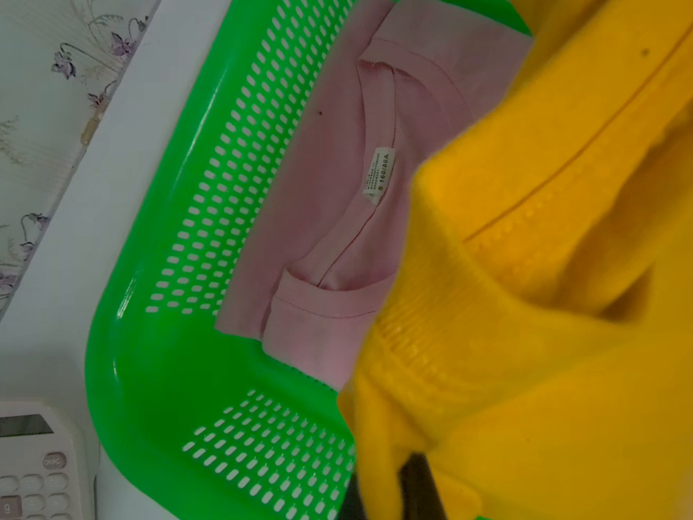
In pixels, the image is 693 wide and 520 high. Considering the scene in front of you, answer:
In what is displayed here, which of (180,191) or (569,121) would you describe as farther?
(180,191)

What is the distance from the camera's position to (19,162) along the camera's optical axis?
1.152 feet

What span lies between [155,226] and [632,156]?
215 millimetres

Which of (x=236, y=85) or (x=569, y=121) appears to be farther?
(x=236, y=85)

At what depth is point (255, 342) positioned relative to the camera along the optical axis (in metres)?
0.276

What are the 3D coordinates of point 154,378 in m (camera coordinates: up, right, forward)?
(-0.063, -0.108, 0.228)

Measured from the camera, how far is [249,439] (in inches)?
9.05

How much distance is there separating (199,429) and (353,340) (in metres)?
0.100

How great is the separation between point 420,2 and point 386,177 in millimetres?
127

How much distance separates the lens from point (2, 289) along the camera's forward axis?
383 mm

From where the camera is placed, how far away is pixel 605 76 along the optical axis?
2.35 inches

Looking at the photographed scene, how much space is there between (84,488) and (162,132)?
0.874 ft

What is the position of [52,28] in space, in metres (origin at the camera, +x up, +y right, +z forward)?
(0.181, -0.240, 0.328)

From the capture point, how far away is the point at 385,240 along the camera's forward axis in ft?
0.811

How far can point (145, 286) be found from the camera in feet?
0.711

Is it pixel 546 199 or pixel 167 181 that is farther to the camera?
pixel 167 181

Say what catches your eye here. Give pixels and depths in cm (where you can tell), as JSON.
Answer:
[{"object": "calculator", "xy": [8, 489], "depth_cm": 30.9}, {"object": "basket", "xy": [137, 372], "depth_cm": 22.1}, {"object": "pink t-shirt", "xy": [332, 179], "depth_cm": 26.5}, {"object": "yellow t-shirt", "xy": [609, 317]}]

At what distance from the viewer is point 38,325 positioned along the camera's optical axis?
35.0cm
